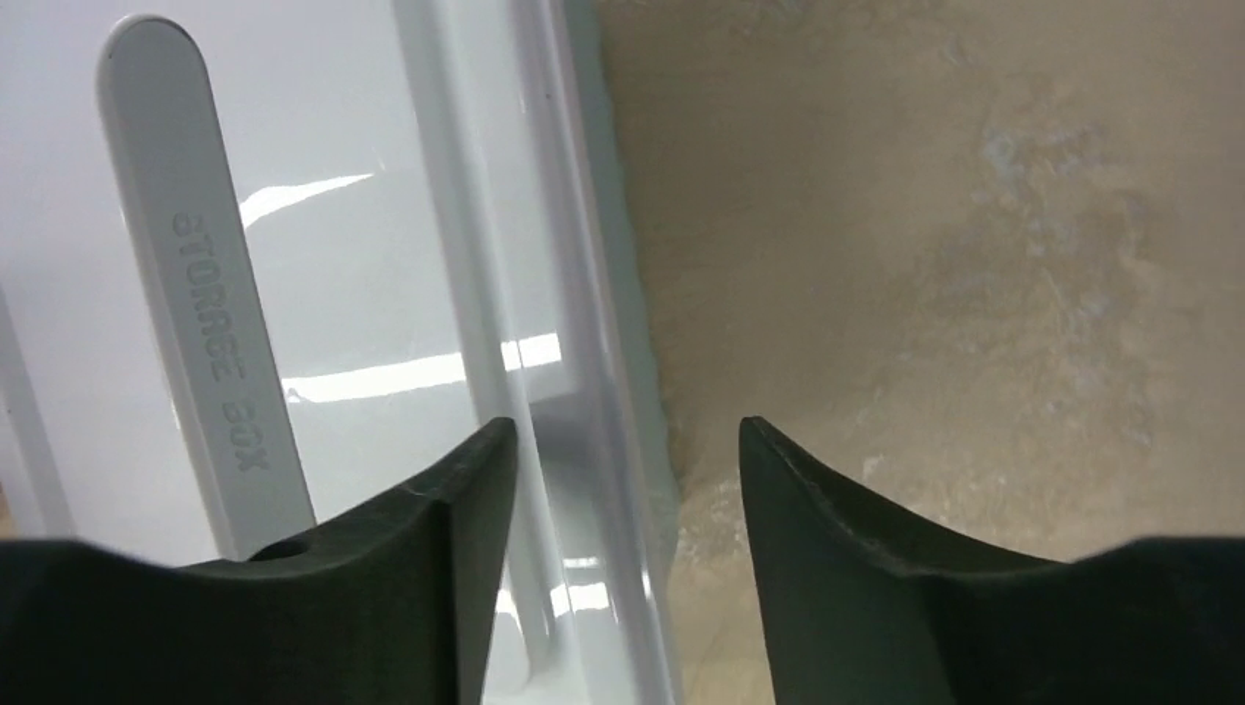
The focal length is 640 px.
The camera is 291 millimetres above the floor.
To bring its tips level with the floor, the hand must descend 151 millimetres.
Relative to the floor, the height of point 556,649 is 154 millimetres.
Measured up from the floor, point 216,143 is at 152 millimetres.
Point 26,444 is 153 millimetres above the floor.
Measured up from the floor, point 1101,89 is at 0 millimetres.
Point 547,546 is 154 millimetres above the floor.
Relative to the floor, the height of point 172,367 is 153 millimetres.
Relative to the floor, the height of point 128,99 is 153 millimetres.
